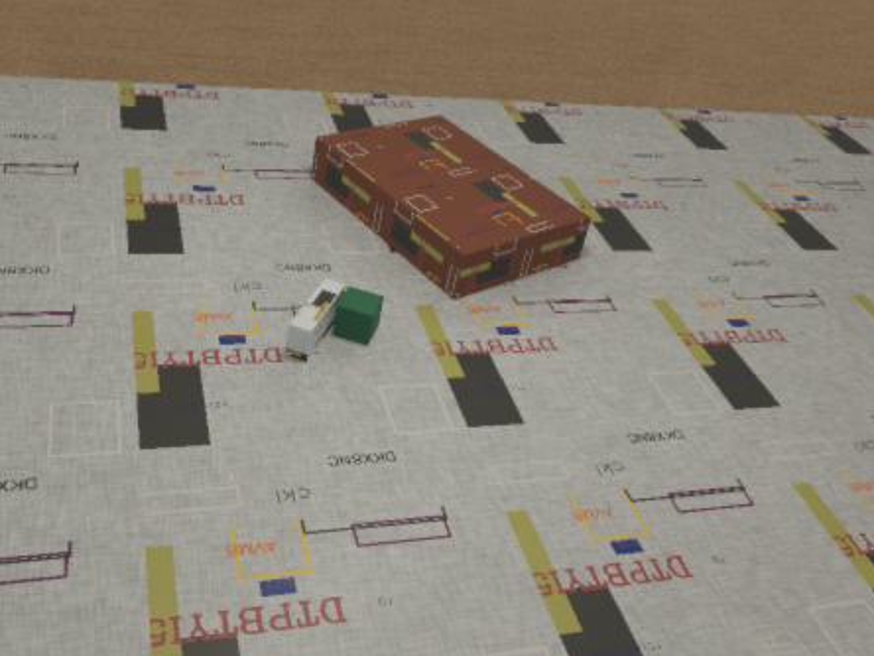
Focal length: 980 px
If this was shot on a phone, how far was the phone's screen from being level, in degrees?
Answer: 54
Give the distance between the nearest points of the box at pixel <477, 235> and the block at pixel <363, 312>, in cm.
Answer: 9
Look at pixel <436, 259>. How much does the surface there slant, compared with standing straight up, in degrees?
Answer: 0
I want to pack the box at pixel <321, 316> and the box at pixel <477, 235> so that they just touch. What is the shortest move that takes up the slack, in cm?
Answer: 11
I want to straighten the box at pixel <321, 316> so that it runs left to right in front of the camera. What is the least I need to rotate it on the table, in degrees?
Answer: 73
